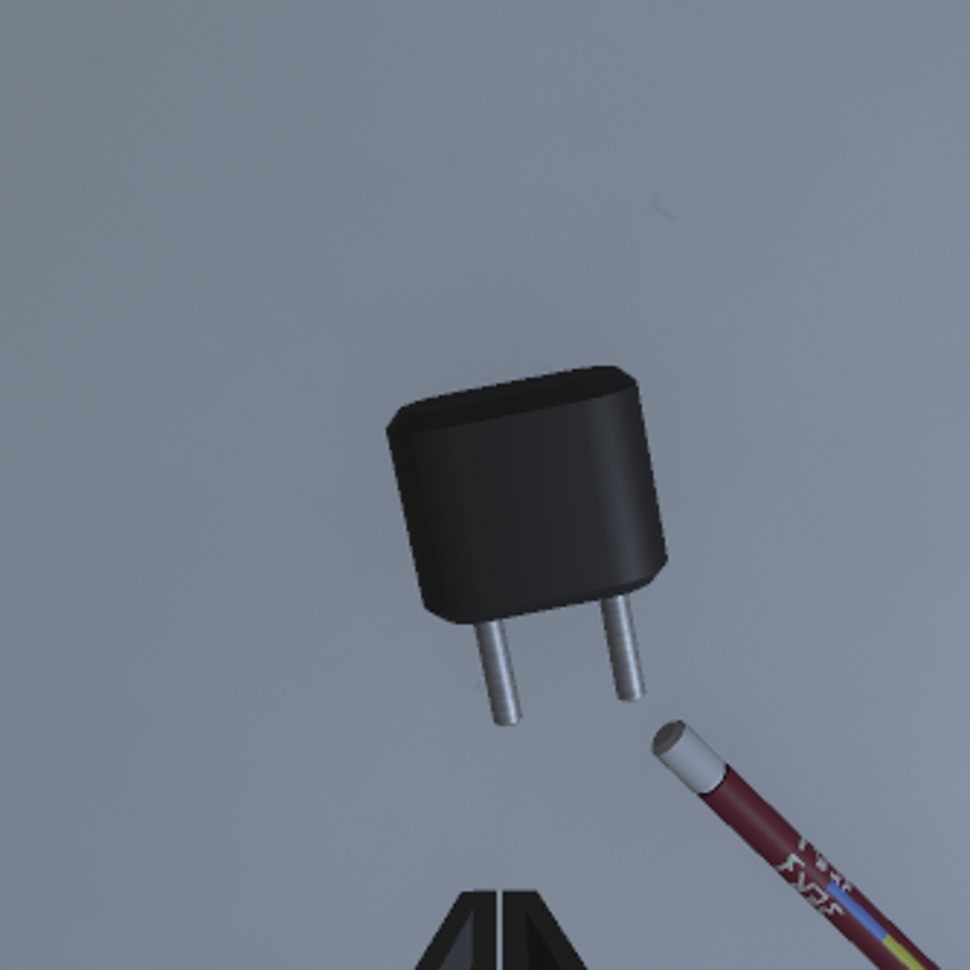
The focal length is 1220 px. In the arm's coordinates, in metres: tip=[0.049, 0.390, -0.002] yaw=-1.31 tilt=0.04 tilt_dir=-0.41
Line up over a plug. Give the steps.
Plug: pixel (532, 509)
Going straight down, the gripper lands at: (487, 737)
Gap right in the picture ~ 0.006 m
Gap up in the picture ~ 0.042 m
Picture right, in the arm's axes = (cos(yaw), sin(yaw)) = (cos(-1.31), sin(-1.31)) = (0.258, -0.966)
Picture up, in the arm's axes = (-sin(yaw), cos(yaw)) = (0.966, 0.258)
Move = gap right * picture right + gap up * picture up = 0.006 * (0.258, -0.966) + 0.042 * (0.966, 0.258) = (0.042, 0.005) m
Goal = tip + move = (0.049, 0.390) + (0.042, 0.005) = (0.091, 0.395) m
Length of the move = sqrt(0.042**2 + 0.005**2) = 0.042 m
Lined up before the move (within 0.02 m)? 0.042 >= 0.02, so no
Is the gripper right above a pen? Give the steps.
Pen: pixel (785, 849)
Going straight down, the gripper lands at: (487, 737)
Gap right in the picture ~ 0.046 m
Gap up in the picture ~ -0.017 m
Picture right, in the arm's axes = (cos(yaw), sin(yaw)) = (cos(-1.31), sin(-1.31)) = (0.258, -0.966)
Picture up, in the arm's axes = (-sin(yaw), cos(yaw)) = (0.966, 0.258)
Move = gap right * picture right + gap up * picture up = 0.046 * (0.258, -0.966) + (-0.017) * (0.966, 0.258) = (-0.005, -0.049) m
Goal = tip + move = (0.049, 0.390) + (-0.005, -0.049) = (0.044, 0.341) m
Length of the move = sqrt((-0.005)**2 + (-0.049)**2) = 0.049 m
Lined up (within 0.02 m)? 0.049 >= 0.02, so no
